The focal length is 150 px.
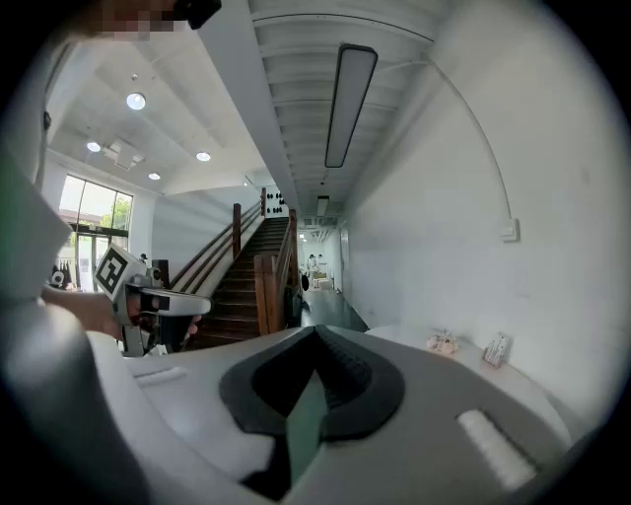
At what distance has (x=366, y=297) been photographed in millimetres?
2430

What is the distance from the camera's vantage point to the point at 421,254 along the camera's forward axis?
1048mm

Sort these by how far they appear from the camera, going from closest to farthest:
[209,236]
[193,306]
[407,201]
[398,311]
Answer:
[193,306] < [407,201] < [398,311] < [209,236]

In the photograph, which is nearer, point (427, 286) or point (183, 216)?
point (427, 286)

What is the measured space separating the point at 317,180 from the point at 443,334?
108.72 inches

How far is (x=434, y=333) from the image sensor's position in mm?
724

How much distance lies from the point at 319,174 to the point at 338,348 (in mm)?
2680

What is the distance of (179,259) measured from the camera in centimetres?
171.3

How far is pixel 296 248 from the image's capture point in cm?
351.2

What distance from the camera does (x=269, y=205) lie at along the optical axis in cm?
722.9

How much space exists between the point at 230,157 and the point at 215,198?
396.3cm

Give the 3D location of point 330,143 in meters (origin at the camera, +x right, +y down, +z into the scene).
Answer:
(0.129, -0.971, 1.139)

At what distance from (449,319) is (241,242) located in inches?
163.71

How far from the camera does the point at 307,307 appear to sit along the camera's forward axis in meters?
3.741

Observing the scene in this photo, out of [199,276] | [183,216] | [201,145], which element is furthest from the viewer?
[201,145]

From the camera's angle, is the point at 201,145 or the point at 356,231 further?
the point at 201,145

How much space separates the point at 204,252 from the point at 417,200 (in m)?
3.053

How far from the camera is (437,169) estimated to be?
77.1cm

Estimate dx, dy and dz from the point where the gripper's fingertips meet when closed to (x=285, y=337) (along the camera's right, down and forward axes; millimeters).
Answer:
(-13, 2, -18)

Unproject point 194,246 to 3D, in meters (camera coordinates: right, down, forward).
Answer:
(-1.979, -0.125, 2.046)

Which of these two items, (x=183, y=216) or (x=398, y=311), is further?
(x=183, y=216)

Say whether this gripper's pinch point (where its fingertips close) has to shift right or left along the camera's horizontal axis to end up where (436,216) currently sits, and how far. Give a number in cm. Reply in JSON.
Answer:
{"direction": "right", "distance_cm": 84.2}

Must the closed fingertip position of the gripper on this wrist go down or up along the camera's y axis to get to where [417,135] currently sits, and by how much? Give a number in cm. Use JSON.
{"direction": "up", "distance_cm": 99.1}

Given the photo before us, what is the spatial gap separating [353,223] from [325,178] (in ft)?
3.554

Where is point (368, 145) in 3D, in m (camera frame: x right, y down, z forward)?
(0.671, -1.396, 1.624)

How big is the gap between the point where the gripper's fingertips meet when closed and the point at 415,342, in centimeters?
94.9

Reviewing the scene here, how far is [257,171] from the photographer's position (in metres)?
6.283
